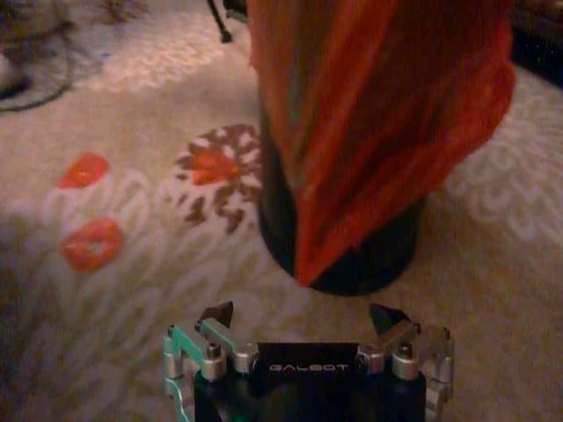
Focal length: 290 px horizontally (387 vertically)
[INFO] point (474, 389) distance from viewpoint: 13 inches.
[INFO] farther from lens, point (99, 372) or point (501, 278): Point (501, 278).
[INFO] farther one between point (474, 287) and point (88, 395): Point (474, 287).
